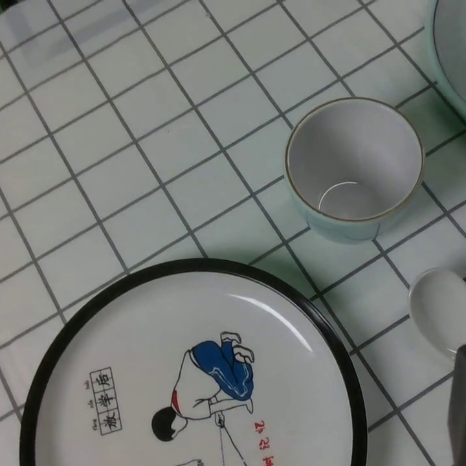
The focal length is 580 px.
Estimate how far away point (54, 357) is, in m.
0.34
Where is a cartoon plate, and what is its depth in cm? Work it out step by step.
Location: (140, 323)
Endpoints: (41, 362), (351, 362)
Apparent size = 351 - 41 = 310 px
Actual size: about 17.8 cm
Depth = focal length * actual size / apparent size = 580 * 17.8 / 310 = 33.3 cm
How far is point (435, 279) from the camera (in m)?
0.34
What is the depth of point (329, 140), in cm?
34.7
